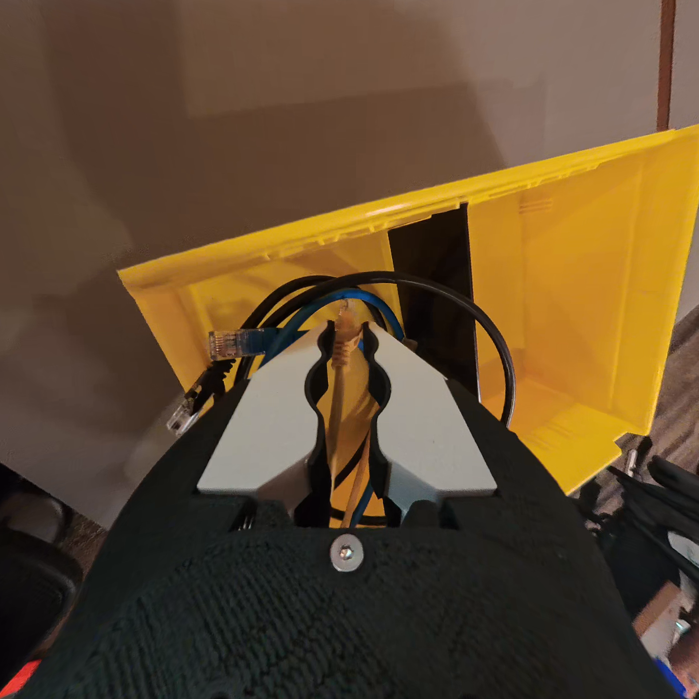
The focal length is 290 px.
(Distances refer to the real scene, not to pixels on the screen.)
- Between point (355, 490) and point (138, 443), what's the distance? Tell me briefly.
- Going straight from point (355, 490) to point (138, 443) covers 0.141 m.
- How far apart are point (253, 65) and point (205, 57) in real space, point to point? Use a full sentence.
- The actual distance between point (253, 65) and point (205, 57) is close to 0.023 m.
- Estimate the camera's range to point (205, 57). Tell me briefly.
- The camera is separated from point (205, 57) by 0.145 m.
- Find the distance between point (645, 584) and the camera. Tell me briefly.
- Along the camera's viewing axis, point (645, 584) is 1.185 m out.
- Which is the far one, point (138, 443) or point (491, 368)? Use a full sentence.
- In terms of distance to the camera, between point (138, 443) and point (491, 368) the larger belongs to point (491, 368).
- How far into the scene is point (355, 139), counting from the camera? Tell me briefly.
- The depth of point (355, 139) is 0.184 m.
- Can you measure point (645, 584) to point (355, 139)? Tell me briefly.
- The 3D distance between point (645, 584) and point (355, 139) comes to 1.896 m.
